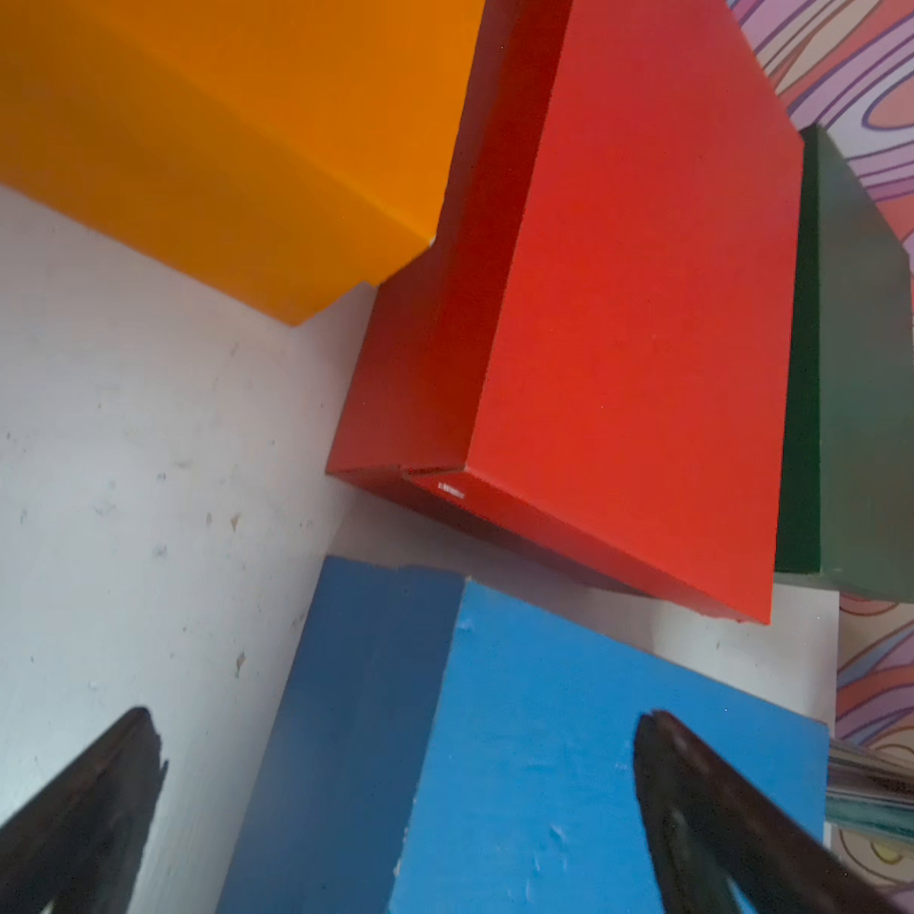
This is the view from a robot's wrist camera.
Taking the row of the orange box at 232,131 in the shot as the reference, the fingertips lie below it.
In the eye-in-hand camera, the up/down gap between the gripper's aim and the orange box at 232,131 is 3.9 inches up.
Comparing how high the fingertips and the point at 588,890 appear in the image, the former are higher.
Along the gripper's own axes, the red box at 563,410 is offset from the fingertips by 2.8 inches to the right, 0.3 inches up and 5.1 inches forward.
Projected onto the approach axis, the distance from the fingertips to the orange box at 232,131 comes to 4.2 inches.
